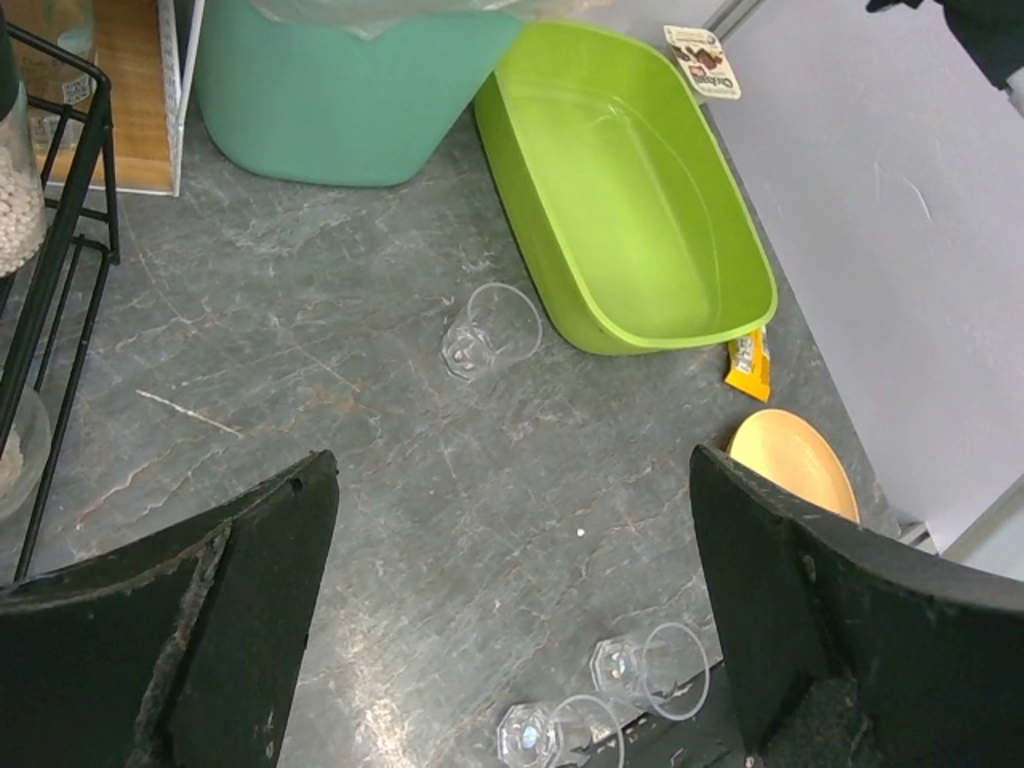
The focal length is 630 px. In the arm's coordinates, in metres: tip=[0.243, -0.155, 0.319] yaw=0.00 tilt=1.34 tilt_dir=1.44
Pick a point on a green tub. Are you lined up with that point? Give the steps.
Green tub: pixel (304, 103)
Where the gripper would land, going straight down: (279, 602)
Offset right in the picture ≈ -0.050 m (measured parallel to the ground, though from here the point appears right of the landing spot)
Offset up in the picture ≈ 0.300 m
Picture right, in the arm's axes = (cos(yaw), sin(yaw)) = (cos(0.00), sin(0.00)) = (1.000, 0.000)
Picture up, in the arm's axes = (-sin(yaw), cos(yaw)) = (0.000, 1.000)
Move = offset right × picture right + offset up × picture up = -0.050 × (1.000, 0.000) + 0.300 × (0.000, 1.000) = (-0.050, 0.300) m
New position = tip + move = (0.243, -0.155) + (-0.050, 0.300) = (0.193, 0.145) m
Distance to move = √((-0.050)² + 0.300²) = 0.304 m
Lined up (within 0.02 m)? 0.304 ≥ 0.02, so no
